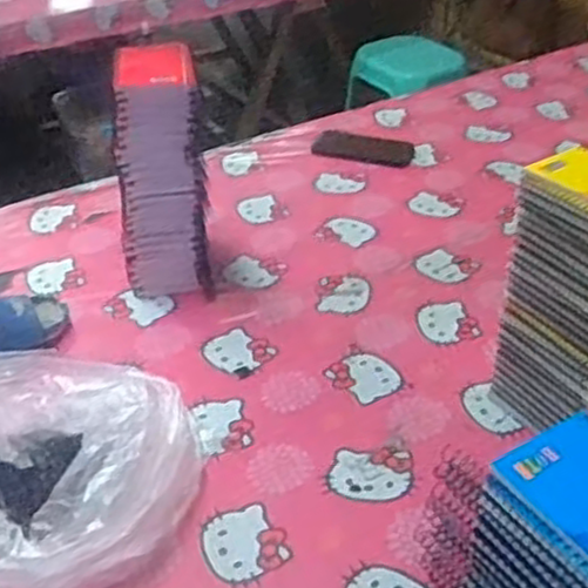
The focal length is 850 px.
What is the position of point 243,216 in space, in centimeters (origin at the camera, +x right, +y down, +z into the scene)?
(-7.8, -12.0, 132.0)

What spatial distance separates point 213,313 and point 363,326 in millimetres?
194

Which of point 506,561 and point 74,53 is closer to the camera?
point 506,561

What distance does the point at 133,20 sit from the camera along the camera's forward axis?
2.344m

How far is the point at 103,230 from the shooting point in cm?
127.7

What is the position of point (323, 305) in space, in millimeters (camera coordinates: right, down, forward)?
(39, 15, 1123)

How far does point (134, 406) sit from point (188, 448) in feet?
0.244

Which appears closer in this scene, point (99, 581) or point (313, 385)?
point (99, 581)

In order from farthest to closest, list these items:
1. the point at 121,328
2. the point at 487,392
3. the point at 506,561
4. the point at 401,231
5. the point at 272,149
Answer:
the point at 272,149, the point at 401,231, the point at 121,328, the point at 487,392, the point at 506,561

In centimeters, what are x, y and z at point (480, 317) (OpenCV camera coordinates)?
(24.0, 3.0, 109.6)

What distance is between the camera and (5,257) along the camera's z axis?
4.072ft

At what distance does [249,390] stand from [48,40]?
1.568 meters

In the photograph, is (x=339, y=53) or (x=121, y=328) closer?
(x=121, y=328)

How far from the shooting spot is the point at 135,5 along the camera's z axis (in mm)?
2323

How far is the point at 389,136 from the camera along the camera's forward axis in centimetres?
159.9

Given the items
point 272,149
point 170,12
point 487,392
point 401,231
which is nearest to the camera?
point 487,392

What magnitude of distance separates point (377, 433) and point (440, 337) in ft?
0.640

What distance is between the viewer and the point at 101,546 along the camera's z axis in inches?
29.86

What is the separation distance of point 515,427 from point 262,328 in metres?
0.332

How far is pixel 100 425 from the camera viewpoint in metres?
0.821

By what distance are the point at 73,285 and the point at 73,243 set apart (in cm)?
11.3

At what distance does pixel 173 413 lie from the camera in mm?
872

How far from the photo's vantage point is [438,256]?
120.3 cm
